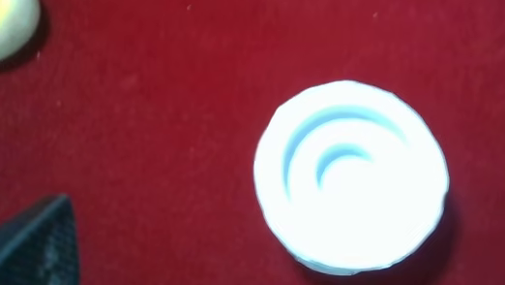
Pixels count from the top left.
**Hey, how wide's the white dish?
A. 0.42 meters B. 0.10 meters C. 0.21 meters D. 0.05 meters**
B

